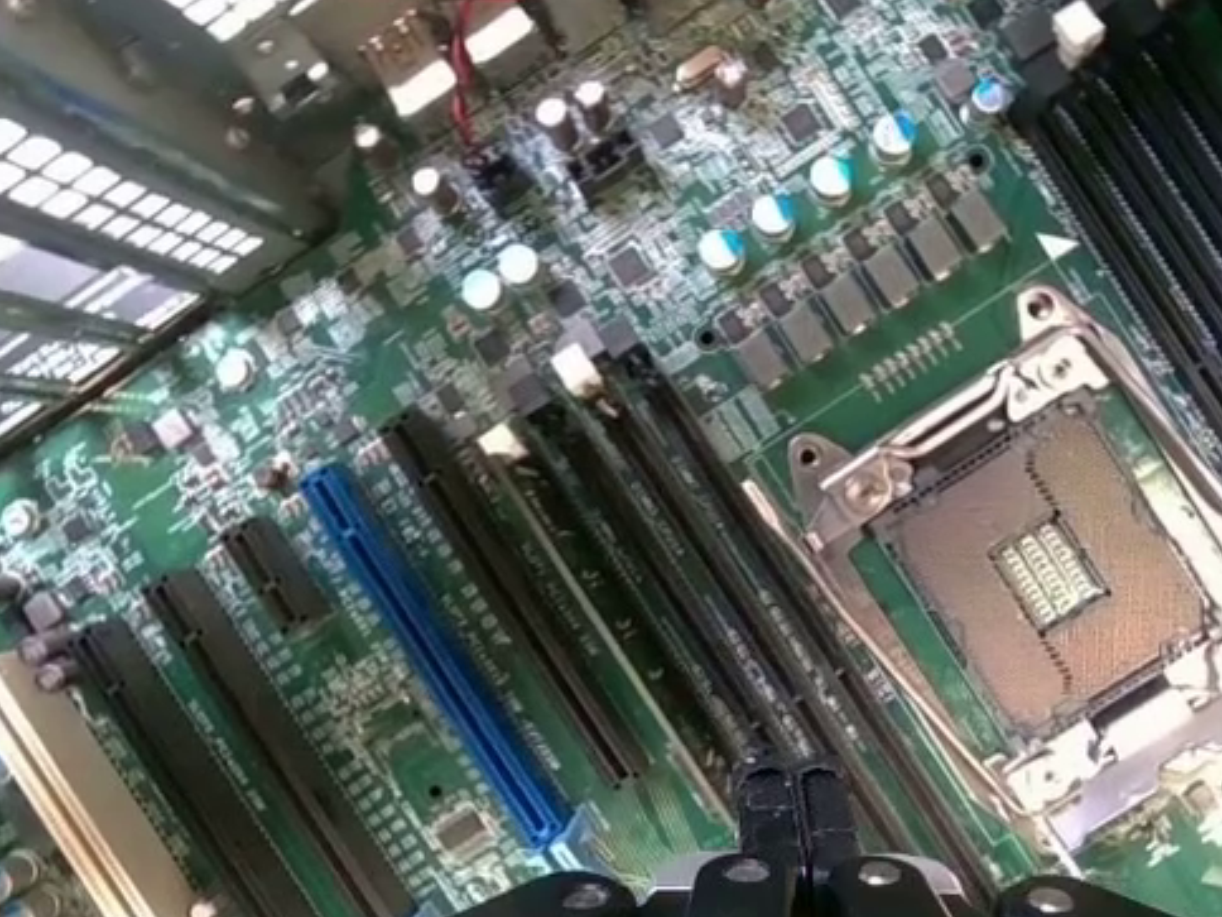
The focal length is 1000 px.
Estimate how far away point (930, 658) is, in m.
0.209
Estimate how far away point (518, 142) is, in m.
0.210
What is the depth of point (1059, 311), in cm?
20.4
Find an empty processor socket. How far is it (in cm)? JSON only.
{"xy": [1059, 567], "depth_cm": 20.7}
